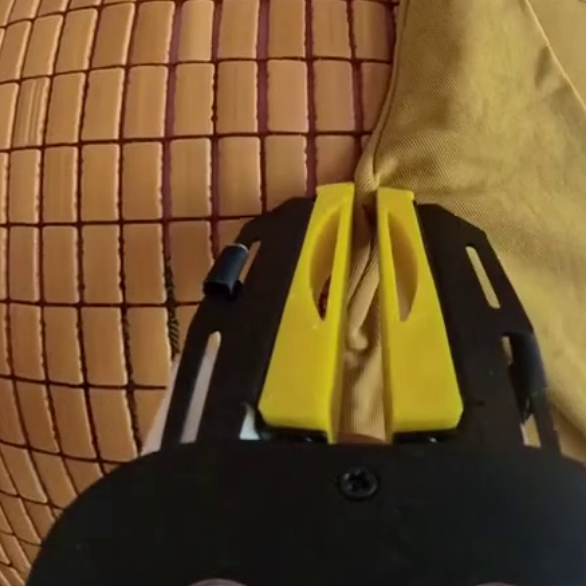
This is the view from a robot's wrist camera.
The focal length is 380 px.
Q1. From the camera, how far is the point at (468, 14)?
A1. 14.4cm

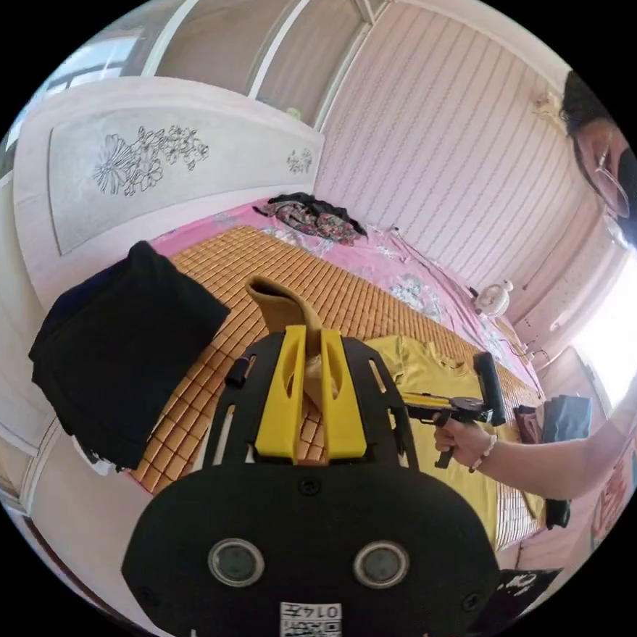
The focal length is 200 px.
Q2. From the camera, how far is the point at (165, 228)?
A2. 56.1cm

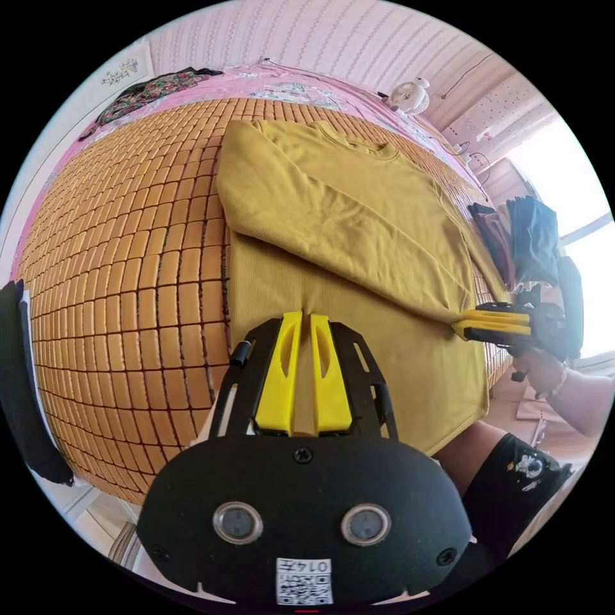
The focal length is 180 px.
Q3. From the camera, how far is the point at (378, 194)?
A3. 25.4cm

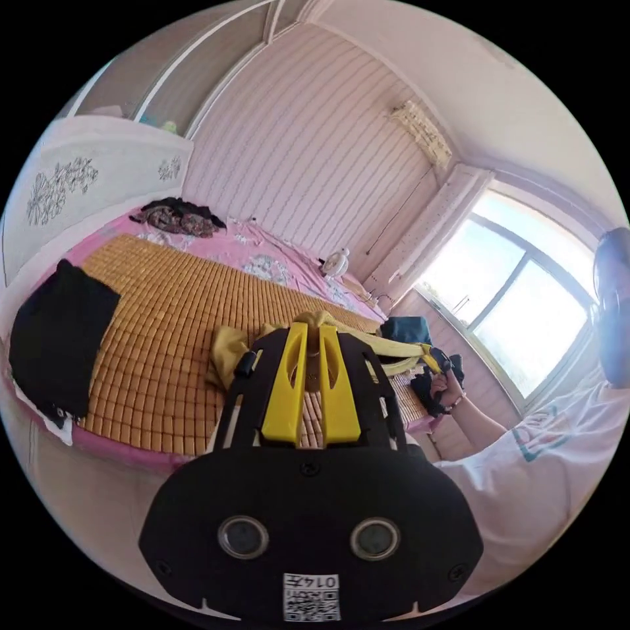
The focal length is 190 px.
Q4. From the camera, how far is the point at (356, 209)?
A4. 201.7cm

